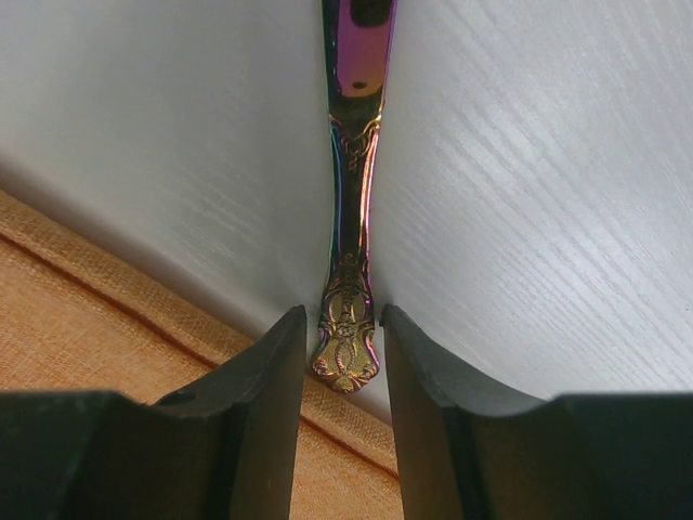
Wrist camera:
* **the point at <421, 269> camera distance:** 13.7 cm
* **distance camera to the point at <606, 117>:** 10.8 cm
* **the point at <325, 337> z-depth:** 15.1 cm
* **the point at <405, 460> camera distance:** 9.4 cm
